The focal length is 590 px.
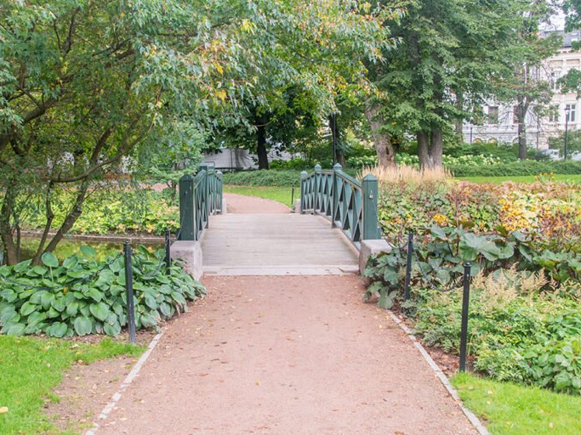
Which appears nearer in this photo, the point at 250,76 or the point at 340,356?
the point at 340,356

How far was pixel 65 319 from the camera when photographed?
5955 mm

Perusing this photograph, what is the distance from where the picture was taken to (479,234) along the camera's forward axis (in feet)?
25.4

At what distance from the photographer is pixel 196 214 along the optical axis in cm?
1068

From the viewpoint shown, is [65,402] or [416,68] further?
[416,68]

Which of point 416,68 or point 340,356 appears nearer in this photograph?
point 340,356

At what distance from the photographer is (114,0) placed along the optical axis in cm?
559

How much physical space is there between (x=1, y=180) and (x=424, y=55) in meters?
18.1

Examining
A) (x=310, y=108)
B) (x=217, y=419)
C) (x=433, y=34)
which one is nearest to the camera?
(x=217, y=419)

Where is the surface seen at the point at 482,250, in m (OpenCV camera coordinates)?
(2.26, 0.39, 7.01)

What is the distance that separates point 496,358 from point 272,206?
1722 cm

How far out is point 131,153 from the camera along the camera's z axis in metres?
7.27

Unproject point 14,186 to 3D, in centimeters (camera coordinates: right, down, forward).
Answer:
(-307, -35, 655)

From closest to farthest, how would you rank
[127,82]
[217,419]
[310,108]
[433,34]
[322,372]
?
[217,419] → [322,372] → [127,82] → [310,108] → [433,34]

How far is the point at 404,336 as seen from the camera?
615 centimetres

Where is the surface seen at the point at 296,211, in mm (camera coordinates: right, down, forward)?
(183, -172, 18396)

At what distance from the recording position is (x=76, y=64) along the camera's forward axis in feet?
20.4

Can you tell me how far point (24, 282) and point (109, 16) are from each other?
289 centimetres

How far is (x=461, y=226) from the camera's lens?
27.8 ft

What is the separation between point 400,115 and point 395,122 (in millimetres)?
928

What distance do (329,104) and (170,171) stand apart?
8285 millimetres

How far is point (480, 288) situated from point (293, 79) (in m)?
3.61

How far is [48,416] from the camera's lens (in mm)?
4067
